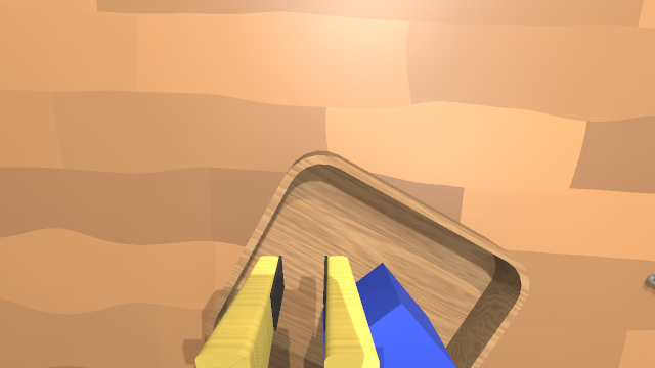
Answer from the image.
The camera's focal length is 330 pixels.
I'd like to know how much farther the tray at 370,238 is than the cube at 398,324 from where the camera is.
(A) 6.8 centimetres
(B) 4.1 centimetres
B
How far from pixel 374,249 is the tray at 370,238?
0.7 centimetres
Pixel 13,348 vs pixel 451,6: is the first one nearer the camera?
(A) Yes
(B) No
B
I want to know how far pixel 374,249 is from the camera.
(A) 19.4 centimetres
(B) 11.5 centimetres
A
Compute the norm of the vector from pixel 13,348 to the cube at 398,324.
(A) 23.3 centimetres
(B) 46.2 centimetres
A
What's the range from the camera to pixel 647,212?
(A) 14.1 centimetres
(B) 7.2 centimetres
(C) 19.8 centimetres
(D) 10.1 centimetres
C
